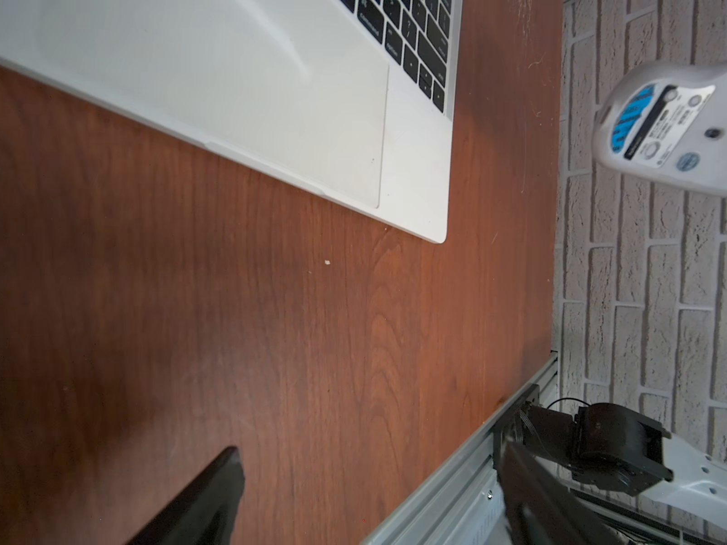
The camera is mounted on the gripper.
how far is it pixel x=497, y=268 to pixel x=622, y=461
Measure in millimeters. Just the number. 240
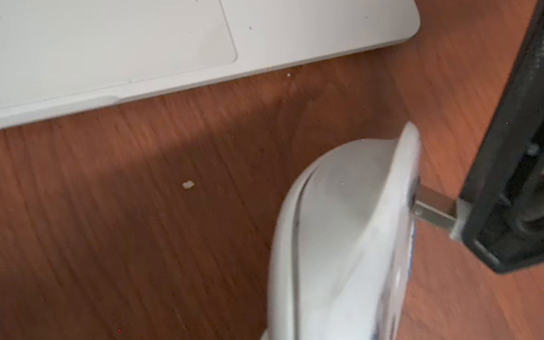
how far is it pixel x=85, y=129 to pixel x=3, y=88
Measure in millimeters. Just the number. 24
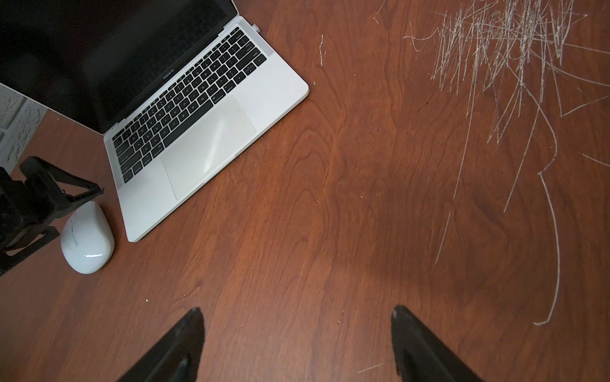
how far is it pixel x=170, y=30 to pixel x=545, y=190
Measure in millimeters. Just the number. 493
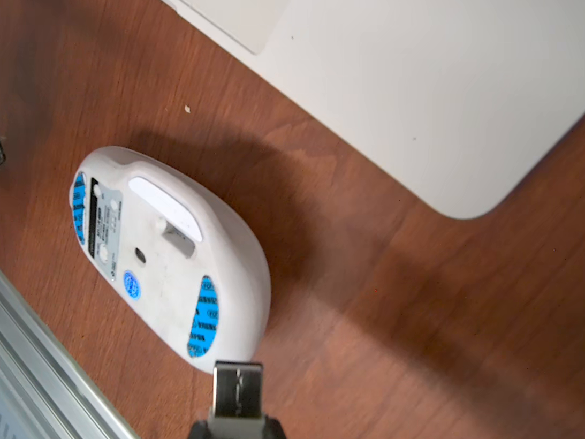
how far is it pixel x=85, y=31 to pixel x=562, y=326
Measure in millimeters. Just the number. 224
